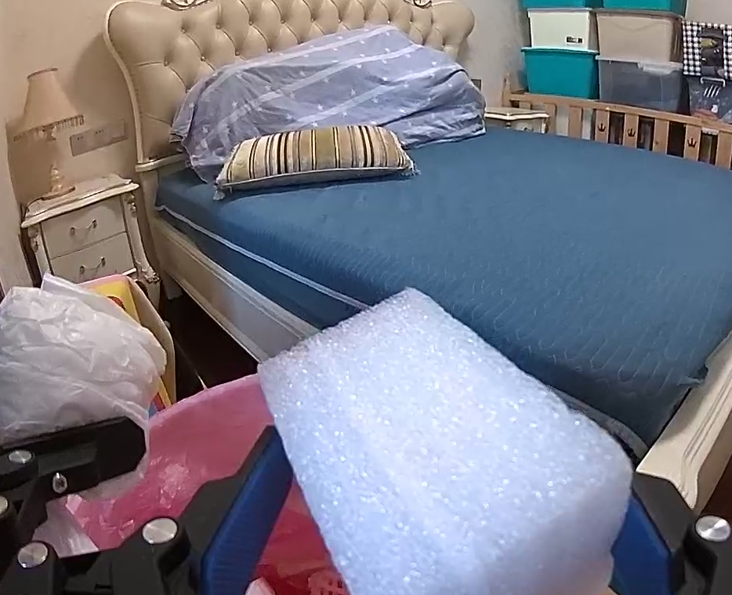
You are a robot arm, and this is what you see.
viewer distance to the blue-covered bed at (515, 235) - 0.86 meters.
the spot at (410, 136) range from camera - 1.79 meters.
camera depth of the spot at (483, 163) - 1.45 meters.
